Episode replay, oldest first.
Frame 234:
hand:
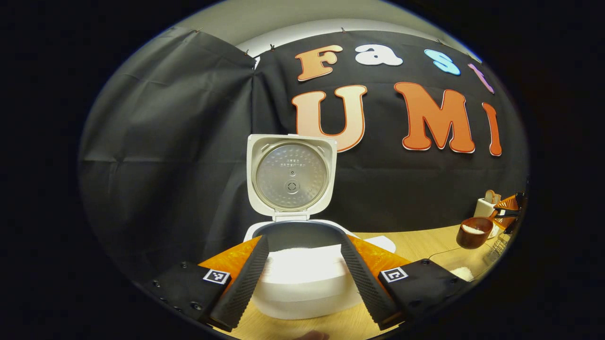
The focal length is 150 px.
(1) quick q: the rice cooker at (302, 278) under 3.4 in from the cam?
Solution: no
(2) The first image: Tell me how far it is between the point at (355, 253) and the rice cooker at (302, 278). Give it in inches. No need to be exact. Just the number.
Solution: 2
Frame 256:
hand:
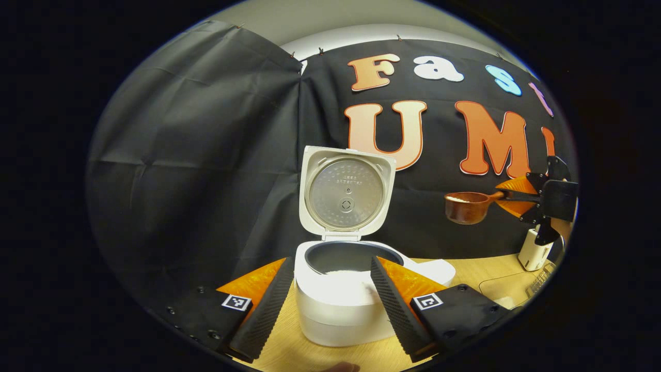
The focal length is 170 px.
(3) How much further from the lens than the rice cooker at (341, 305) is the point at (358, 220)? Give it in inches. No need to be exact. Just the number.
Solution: 13
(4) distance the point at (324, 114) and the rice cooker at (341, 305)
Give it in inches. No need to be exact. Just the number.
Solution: 34
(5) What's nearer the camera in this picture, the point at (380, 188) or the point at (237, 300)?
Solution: point at (237, 300)
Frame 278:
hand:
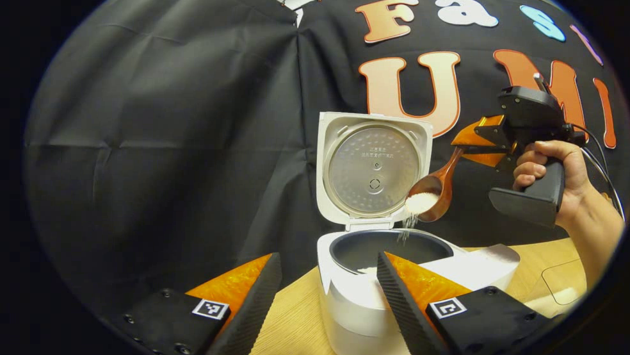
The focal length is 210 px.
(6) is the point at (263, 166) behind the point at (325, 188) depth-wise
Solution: yes
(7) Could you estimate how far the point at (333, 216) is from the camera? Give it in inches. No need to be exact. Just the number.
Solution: 16
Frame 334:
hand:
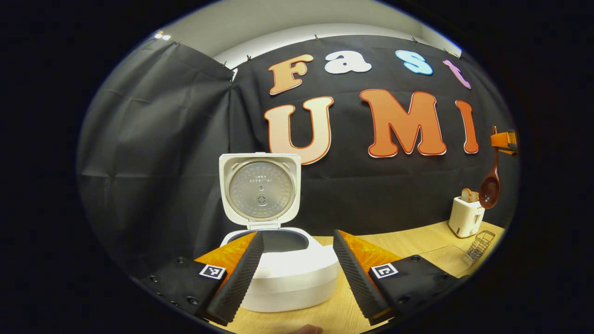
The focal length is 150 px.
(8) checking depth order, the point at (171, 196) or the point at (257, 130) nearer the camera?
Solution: point at (171, 196)
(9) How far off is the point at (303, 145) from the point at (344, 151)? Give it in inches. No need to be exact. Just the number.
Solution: 7
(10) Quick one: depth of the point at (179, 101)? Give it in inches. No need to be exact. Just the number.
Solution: 20
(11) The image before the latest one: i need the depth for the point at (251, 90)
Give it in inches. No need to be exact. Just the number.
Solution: 25
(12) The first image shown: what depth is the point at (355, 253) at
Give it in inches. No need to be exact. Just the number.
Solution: 4
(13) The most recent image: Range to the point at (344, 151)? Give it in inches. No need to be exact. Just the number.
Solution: 21
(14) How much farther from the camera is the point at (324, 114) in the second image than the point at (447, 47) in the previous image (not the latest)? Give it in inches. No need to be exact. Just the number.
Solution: 15
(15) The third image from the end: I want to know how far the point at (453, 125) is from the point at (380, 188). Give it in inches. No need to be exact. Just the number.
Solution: 15
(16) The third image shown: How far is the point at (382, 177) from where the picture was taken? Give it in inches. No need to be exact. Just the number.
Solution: 16
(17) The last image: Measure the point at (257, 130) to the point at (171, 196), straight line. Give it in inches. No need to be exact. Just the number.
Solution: 23
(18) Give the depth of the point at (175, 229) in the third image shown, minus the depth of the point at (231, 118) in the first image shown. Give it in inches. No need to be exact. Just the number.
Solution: -9
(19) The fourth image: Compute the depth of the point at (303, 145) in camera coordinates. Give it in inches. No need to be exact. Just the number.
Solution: 23
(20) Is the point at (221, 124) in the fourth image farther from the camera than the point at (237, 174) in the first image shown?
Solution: yes
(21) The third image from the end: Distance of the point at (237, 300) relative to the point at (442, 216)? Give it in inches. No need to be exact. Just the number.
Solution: 24
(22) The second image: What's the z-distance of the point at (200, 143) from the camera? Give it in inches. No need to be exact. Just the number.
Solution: 16
